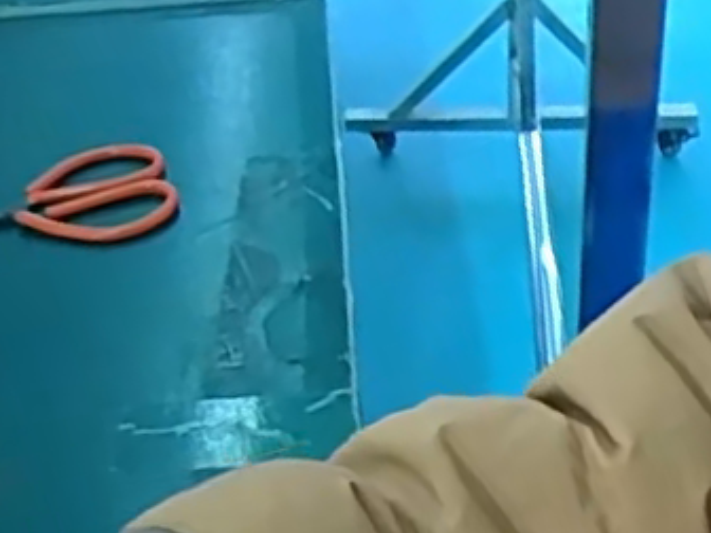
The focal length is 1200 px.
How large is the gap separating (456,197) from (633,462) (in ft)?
5.671

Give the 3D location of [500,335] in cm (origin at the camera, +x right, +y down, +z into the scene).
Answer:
(24.1, 11.4, 199.1)

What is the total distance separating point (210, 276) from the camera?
58.0cm

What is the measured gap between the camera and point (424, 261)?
78.50 inches

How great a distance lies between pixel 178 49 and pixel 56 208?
0.680ft

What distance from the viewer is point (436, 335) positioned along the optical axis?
2.000 metres

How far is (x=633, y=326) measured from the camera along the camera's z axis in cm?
30.9

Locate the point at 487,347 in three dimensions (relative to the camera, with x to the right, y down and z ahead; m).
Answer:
(0.220, 0.135, 1.997)

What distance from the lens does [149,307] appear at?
0.568 metres

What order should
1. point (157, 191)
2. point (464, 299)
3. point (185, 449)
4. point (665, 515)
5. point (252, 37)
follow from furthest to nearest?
point (464, 299) → point (252, 37) → point (157, 191) → point (185, 449) → point (665, 515)

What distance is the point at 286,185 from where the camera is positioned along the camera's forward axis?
0.637 m

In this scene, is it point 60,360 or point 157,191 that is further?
point 157,191

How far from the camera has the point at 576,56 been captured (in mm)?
1882

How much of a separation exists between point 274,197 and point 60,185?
0.115 m

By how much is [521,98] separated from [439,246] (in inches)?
10.91

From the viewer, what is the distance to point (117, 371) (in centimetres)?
53.0

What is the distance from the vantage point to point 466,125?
1.985m

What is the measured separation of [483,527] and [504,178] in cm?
172.6

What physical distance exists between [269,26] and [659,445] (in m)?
0.577

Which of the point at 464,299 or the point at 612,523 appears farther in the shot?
the point at 464,299

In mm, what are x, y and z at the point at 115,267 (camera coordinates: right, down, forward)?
(-119, 0, 597)

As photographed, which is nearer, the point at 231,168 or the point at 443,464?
the point at 443,464

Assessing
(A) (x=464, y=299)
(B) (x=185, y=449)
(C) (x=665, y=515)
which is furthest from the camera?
(A) (x=464, y=299)
